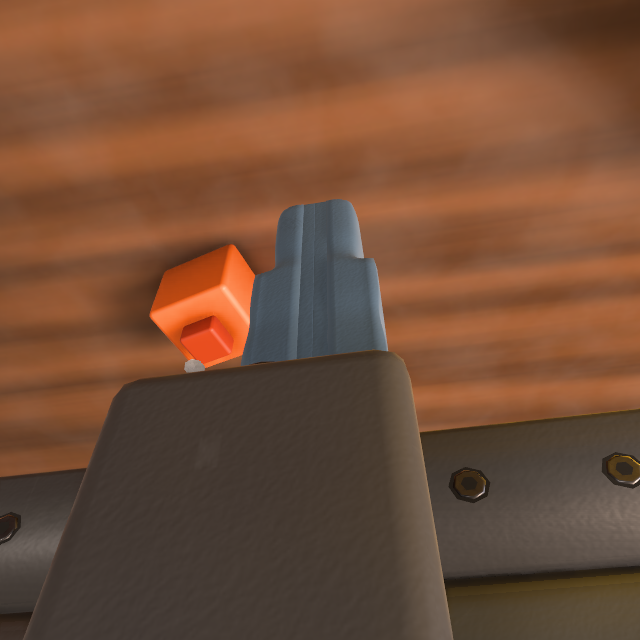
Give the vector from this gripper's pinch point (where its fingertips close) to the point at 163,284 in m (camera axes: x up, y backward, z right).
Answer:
(-0.002, -0.143, -0.085)

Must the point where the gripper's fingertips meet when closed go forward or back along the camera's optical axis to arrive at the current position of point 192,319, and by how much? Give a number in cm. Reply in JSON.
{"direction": "forward", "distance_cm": 12.7}

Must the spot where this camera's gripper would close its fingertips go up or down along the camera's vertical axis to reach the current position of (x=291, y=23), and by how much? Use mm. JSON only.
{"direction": "up", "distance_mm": 102}

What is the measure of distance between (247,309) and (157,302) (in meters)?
0.047

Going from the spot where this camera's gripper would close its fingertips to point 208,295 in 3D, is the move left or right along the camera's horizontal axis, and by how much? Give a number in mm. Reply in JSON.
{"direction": "left", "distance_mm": 56}

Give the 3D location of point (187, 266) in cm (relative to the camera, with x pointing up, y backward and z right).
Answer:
(2.9, -30.2, -7.2)

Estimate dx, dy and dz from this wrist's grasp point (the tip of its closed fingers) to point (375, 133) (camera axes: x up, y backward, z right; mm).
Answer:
(66, -105, 25)

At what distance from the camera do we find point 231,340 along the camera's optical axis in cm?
28.8

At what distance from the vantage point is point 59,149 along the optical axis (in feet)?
0.876

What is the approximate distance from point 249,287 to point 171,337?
1.91 inches

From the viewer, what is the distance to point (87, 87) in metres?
0.248

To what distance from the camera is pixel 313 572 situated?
0.132 feet

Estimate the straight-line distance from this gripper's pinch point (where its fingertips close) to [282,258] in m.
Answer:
0.029

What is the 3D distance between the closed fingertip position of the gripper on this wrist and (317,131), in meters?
0.124

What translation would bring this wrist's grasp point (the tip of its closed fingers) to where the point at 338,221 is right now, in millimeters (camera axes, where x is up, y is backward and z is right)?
(3, 20, 3)

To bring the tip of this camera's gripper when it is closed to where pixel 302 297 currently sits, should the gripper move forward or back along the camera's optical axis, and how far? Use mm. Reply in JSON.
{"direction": "back", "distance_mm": 39}

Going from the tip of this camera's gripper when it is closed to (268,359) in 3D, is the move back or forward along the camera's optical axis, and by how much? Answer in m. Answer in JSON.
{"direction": "back", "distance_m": 0.053}

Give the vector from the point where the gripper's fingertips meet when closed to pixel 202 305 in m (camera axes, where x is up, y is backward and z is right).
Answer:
(-0.014, -0.121, -0.060)

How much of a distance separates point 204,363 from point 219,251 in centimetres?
6.0

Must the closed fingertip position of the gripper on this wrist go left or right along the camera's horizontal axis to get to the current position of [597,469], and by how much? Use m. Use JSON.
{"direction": "right", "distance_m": 0.032}
